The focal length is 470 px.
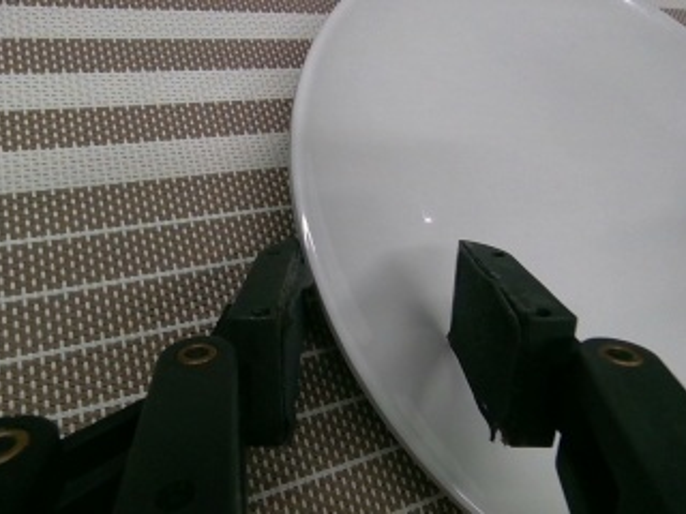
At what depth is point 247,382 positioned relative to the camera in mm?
73

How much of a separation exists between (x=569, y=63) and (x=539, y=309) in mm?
140

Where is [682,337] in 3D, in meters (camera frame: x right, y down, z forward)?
(0.102, 0.024, 0.139)

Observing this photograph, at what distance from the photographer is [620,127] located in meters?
0.17

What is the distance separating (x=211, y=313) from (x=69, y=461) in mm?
48

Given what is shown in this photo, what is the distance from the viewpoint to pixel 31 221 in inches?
4.05

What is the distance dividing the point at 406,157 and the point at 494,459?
2.96 inches

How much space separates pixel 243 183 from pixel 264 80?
36 mm

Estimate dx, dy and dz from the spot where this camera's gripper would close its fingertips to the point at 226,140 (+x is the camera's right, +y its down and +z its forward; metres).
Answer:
(-0.041, -0.039, 0.012)

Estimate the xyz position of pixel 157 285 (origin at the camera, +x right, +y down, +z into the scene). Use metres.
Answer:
(-0.042, 0.007, 0.105)

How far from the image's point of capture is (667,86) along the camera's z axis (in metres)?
0.18

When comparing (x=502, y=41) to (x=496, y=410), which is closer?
(x=496, y=410)

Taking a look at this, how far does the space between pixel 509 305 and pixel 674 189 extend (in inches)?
5.27

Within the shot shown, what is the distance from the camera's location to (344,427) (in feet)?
0.35

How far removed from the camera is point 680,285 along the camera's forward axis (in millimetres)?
150

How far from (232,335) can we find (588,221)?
0.12 meters

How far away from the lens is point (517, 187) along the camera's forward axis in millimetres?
141

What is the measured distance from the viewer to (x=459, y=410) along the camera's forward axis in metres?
0.09

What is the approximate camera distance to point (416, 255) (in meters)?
0.11

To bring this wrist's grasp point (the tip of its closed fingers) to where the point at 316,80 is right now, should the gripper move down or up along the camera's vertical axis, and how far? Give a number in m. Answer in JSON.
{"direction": "up", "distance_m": 0.050}

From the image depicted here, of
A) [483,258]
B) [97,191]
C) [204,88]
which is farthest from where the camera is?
[204,88]

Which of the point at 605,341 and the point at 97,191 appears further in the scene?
the point at 97,191

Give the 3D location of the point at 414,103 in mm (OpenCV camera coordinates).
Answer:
(21, -45, 135)

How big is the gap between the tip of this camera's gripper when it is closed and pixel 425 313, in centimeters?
1.5

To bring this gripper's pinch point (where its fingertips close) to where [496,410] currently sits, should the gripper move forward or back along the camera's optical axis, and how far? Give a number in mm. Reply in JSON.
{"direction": "back", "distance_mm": 36}

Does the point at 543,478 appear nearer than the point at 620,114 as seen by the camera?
Yes

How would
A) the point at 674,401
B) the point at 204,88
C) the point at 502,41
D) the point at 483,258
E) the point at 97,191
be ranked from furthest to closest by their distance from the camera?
the point at 502,41
the point at 204,88
the point at 97,191
the point at 483,258
the point at 674,401
